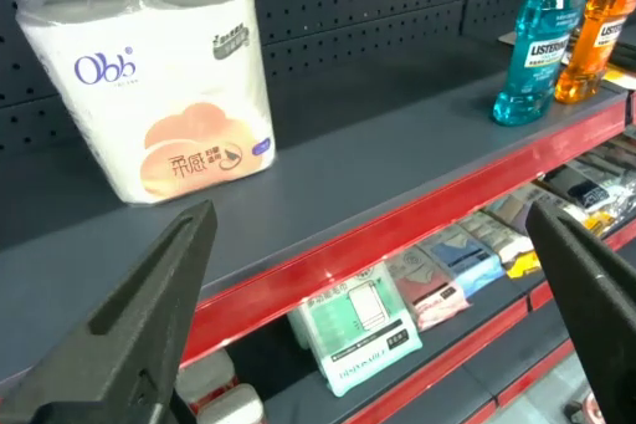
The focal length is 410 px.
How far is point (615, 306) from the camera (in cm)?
8.6
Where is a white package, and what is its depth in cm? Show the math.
Location: (152, 61)
Edges: (66, 105), (263, 76)
Apparent size = √((263 - 66)² + (105 - 76)²) = 199 px
Physical size ≈ 16.2 cm
Distance = focal length × physical size / apparent size = 410 × 16.2 / 199 = 33.4 cm
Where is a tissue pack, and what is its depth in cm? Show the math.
Location: (362, 335)
Edges: (313, 353), (404, 306)
Apparent size = √((404 - 313)² + (353 - 306)²) = 102 px
Physical size ≈ 18.0 cm
Distance = focal length × physical size / apparent size = 410 × 18.0 / 102 = 72.4 cm
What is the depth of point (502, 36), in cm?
69.5
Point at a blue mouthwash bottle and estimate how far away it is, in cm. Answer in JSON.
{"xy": [538, 51], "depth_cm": 42.3}
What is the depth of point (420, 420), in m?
1.05
